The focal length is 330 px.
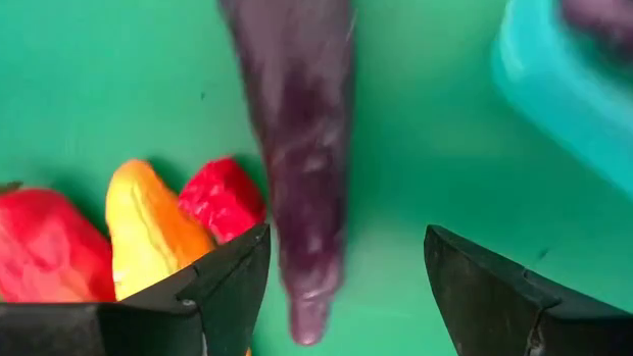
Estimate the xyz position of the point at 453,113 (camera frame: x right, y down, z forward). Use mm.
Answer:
(51, -24, 123)

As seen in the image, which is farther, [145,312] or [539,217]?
[539,217]

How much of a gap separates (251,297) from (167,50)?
0.380 feet

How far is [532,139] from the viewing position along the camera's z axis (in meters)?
0.12

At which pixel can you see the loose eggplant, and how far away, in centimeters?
(296, 166), 10.6 centimeters

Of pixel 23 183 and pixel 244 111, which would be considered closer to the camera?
pixel 244 111

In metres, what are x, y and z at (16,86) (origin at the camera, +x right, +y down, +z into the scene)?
(-0.149, -0.046, 0.165)

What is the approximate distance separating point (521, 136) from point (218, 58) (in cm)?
12.3

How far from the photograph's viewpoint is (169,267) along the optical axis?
0.12m

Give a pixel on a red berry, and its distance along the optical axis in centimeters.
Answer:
(225, 196), 12.4 centimeters

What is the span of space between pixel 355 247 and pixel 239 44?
89 millimetres

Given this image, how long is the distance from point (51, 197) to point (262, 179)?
9.4 centimetres

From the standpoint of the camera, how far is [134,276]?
12.4cm

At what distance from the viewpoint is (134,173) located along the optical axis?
132 mm

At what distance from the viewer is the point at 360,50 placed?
12.7cm

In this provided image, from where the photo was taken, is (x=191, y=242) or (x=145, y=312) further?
(x=191, y=242)

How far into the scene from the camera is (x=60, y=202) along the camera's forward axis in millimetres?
145

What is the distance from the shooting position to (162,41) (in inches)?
5.69

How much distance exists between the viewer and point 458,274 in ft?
0.27
